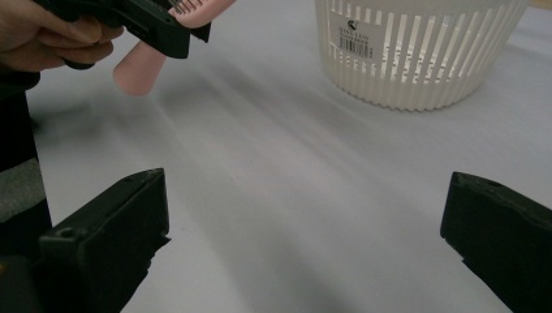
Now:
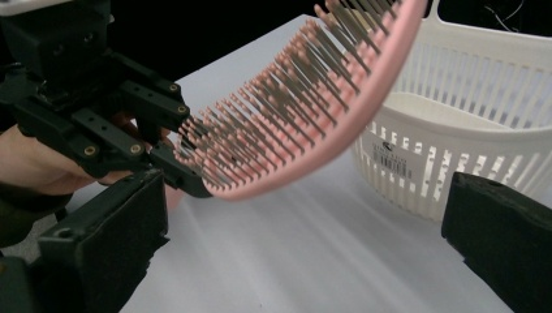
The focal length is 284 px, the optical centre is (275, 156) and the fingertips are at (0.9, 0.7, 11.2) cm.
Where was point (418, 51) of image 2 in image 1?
out of view
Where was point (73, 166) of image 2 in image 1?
[40, 12]
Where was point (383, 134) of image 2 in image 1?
[348, 12]
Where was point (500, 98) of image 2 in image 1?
out of view
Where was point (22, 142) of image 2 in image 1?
out of view
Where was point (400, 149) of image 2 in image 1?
[363, 24]
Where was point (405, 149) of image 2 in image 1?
[367, 22]
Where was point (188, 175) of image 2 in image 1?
[161, 23]
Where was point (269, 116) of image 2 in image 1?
out of view
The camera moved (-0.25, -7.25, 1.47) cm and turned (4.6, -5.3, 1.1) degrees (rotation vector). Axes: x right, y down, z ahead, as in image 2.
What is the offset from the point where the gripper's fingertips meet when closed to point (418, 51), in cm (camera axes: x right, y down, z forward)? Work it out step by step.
In image 1: out of view, so can't triangulate
Depth ≈ 24.5 cm
Right of the camera ≈ 12.5 cm
Down from the camera ≈ -9.1 cm
From the fingertips = (right, down, depth) − fingertips = (12.5, -9.1, 24.5) − (0.9, 0.7, 11.2) = (11.6, -9.8, 13.3) cm
Is that point where the fingertips would close? no
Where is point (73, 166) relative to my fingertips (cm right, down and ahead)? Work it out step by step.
In image 1: (40, 12)
Lens distortion: small
Corrected for the turn = (40, 12) rotated by (-4.6, 5.3, -1.1) degrees = (86, 52)
Disparity in y = 52 − 166 = -114 px
Pixels from centre = 52 − 156 = -104 px
Depth = (focal length × move down − pixels from centre × move ahead) / disparity = (284 × (-7.25) − (-104) × 1.47) / (-114) = (-2059 − (-152.88)) / (-114) = -1906.12 / (-114) = 16.7 cm
Right of the camera ≈ -12.0 cm
Down from the camera ≈ 0.6 cm
From the fingertips = (right, down, depth) − fingertips = (-12.0, 0.6, 16.7) − (0.9, 0.7, 11.2) = (-12.9, -0.1, 5.5) cm
Is that point where the fingertips would close? no
